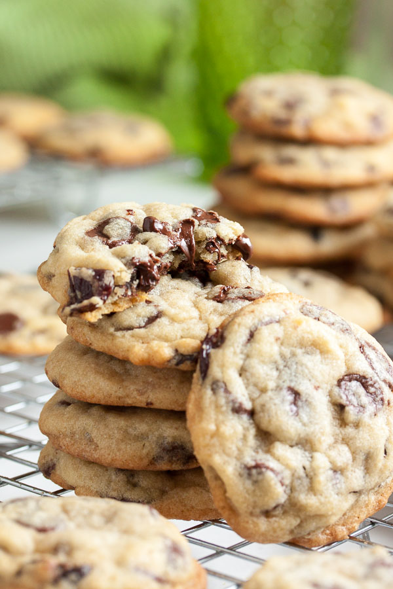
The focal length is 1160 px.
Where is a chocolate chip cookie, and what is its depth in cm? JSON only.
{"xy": [174, 317], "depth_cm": 39.3}
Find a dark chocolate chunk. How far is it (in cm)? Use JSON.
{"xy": [207, 349], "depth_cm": 37.8}
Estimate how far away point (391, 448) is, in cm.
39.0
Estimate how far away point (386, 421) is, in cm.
39.0
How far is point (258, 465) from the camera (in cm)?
36.5
